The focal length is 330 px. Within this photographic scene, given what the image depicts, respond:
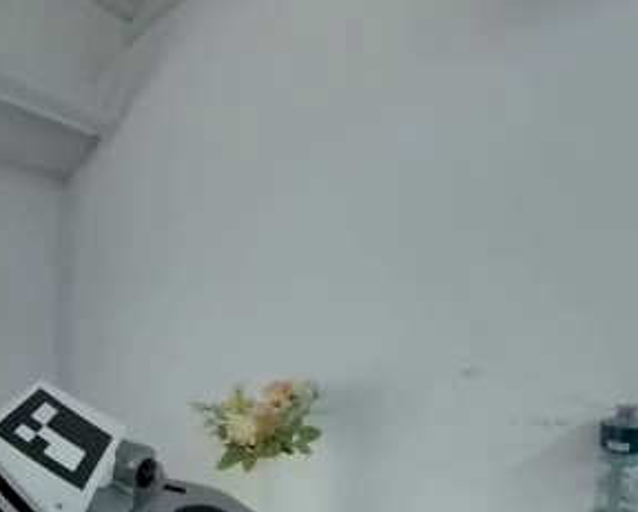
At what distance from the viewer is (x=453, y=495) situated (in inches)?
16.10

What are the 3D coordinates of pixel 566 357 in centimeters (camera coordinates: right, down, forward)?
(35.9, 12.4, 39.9)

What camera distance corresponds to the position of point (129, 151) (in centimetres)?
113.5

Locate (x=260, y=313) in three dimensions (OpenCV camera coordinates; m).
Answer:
(-0.122, 0.115, 0.678)

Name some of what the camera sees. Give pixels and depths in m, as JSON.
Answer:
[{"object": "dark cap", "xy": [625, 437], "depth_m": 0.281}, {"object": "white vase", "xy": [280, 490], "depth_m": 0.553}]

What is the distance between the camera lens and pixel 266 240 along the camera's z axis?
713 mm

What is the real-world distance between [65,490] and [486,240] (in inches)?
22.19

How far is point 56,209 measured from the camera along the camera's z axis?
1393mm

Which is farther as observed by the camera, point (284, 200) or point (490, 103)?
point (284, 200)

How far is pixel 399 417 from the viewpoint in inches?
19.23

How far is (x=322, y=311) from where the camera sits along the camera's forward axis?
60.8cm

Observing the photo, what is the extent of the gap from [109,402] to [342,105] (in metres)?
1.07

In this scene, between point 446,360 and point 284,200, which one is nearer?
point 446,360

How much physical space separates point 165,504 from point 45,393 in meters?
0.10

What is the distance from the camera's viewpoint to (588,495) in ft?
1.04

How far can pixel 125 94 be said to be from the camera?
1.29 m

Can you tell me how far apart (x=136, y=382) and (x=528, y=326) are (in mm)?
977

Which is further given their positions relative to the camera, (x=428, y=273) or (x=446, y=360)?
(x=428, y=273)
